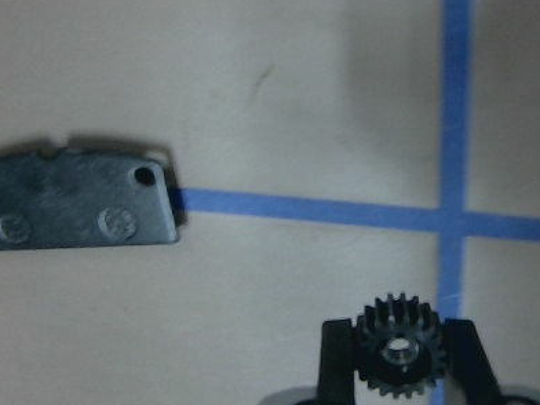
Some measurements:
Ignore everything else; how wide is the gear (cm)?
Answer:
1.9cm
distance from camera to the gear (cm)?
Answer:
14.2cm
